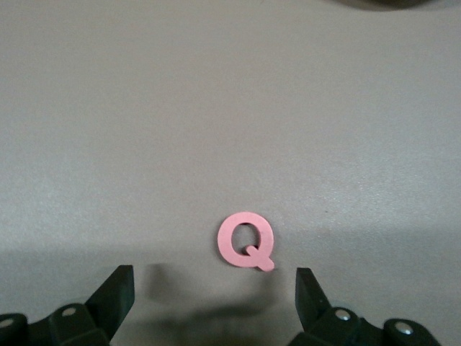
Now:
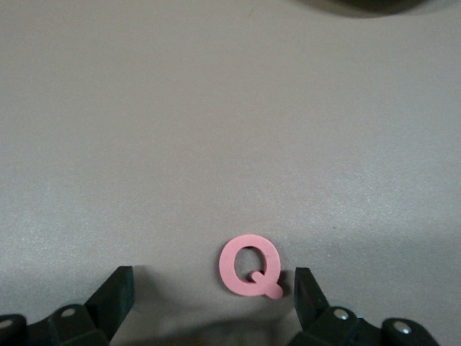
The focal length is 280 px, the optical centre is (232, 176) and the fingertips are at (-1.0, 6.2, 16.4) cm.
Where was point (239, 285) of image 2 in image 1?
[235, 256]
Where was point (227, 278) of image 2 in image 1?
[224, 250]
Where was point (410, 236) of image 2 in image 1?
[396, 224]
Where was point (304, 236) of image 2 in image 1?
[297, 217]
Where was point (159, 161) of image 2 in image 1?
[167, 139]
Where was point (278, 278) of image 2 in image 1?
[270, 253]
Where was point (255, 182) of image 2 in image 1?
[256, 164]
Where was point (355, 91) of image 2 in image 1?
[358, 83]
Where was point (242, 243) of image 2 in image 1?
[239, 219]
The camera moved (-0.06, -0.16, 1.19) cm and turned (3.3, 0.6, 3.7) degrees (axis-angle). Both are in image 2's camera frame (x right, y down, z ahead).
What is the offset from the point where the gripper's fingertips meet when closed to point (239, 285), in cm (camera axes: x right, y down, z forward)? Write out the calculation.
In image 1: (235, 256)
Lens distortion: small, but the parallax is too slight for a reliable depth
Depth by eye ≈ 14.5 cm
Right of the camera = (x − centre x) × depth / focal length = (239 − 232) × 14.5 / 280 = 0.4 cm
Down from the camera = (y − centre y) × depth / focal length = (285 − 176) × 14.5 / 280 = 5.6 cm
From the fingertips = (right, down, depth) − fingertips = (0.4, 5.6, 14.5) − (-1.0, 6.2, 16.4) = (1.4, -0.6, -1.9) cm
Between the fingers? yes
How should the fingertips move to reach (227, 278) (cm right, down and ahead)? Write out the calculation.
In image 1: (224, 250)
Lens distortion: small
Without the rotation = (224, 250) rotated by (-3.3, -0.6, -3.7) degrees = (226, 268)
Disparity in y = 268 − 278 = -10 px
Pixels from centre = 268 − 176 = 92 px
Depth = (focal length × move down − pixels from centre × move ahead) / disparity = (280 × (-0.16) − 92 × 1.19) / (-10) = (-44.8 − 109.48) / (-10) = -154.28 / (-10) = 15.4 cm
Right of the camera = (x − centre x) × depth / focal length = (227 − 232) × 15.4 / 280 = -0.3 cm
Down from the camera = (y − centre y) × depth / focal length = (278 − 176) × 15.4 / 280 = 5.6 cm
From the fingertips = (right, down, depth) − fingertips = (-0.3, 5.6, 15.4) − (-1.0, 6.2, 16.4) = (0.7, -0.6, -1.0) cm
Between the fingers? yes
